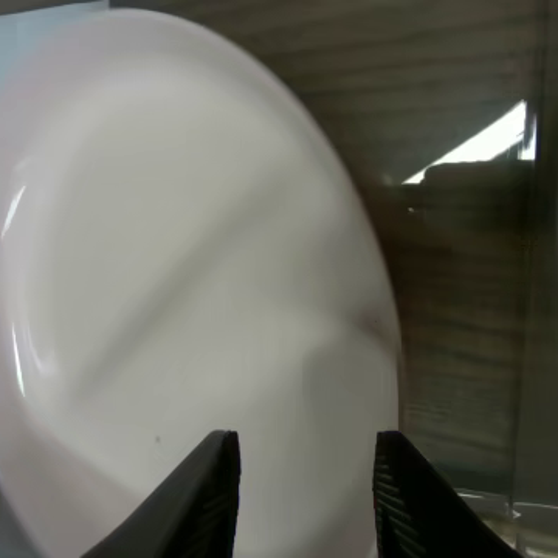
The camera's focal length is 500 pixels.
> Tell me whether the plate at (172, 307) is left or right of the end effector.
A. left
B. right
A
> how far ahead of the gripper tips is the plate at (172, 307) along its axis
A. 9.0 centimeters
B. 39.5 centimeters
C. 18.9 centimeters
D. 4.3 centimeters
A
